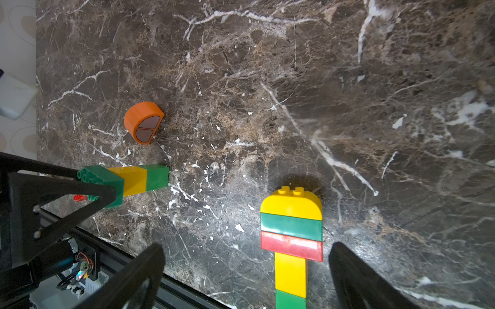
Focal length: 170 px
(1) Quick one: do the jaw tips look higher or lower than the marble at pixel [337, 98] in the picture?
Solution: In the picture, the jaw tips appear lower than the marble at pixel [337, 98].
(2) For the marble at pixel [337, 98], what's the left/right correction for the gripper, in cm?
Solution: Looks like 9.6 cm to the right.
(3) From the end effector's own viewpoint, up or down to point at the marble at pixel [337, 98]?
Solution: In the picture, up.
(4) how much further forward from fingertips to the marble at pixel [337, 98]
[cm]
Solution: 13.0 cm forward.
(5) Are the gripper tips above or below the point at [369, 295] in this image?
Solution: In the image, the gripper tips are above the point at [369, 295].
